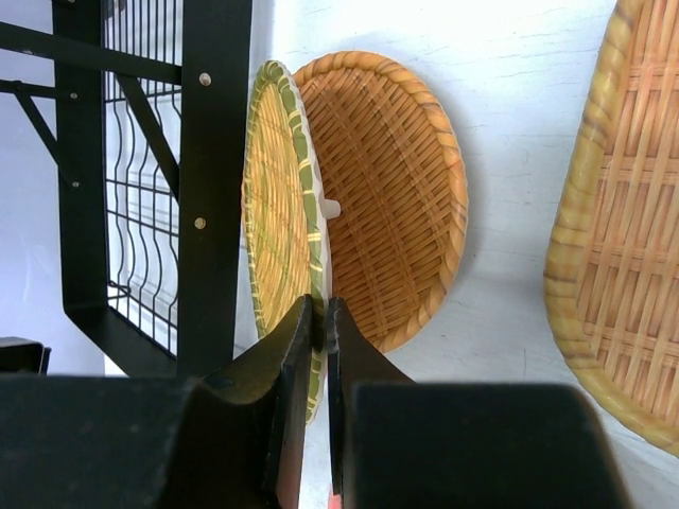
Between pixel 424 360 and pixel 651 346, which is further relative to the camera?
pixel 424 360

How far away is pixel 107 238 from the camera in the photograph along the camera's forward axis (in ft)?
1.66

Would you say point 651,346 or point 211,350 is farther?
point 211,350

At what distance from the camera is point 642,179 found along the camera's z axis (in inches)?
5.79

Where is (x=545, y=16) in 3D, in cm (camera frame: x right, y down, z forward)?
(9.0, -10.7, 17.9)

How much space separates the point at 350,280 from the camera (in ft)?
0.82

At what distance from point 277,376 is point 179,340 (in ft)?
0.80

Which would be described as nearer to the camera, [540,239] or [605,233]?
[605,233]

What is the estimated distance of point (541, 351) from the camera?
19.4cm

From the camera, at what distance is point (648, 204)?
0.482 feet

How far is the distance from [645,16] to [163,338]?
437mm

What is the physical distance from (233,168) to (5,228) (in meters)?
0.46

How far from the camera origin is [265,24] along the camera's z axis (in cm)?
30.5

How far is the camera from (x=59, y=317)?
627mm

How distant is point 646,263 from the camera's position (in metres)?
0.15

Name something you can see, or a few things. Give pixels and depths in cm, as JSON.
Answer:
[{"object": "green-rimmed woven plate", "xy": [278, 212], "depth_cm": 24.7}]

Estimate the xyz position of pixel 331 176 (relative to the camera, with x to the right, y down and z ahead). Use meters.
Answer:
(-0.005, -0.050, 0.247)

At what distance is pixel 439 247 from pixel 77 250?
460 millimetres
